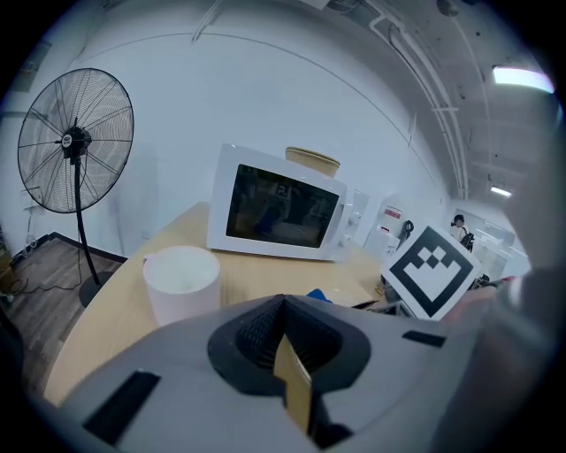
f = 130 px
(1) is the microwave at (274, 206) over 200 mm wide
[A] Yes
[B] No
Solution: A
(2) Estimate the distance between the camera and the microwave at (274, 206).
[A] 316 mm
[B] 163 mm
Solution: A
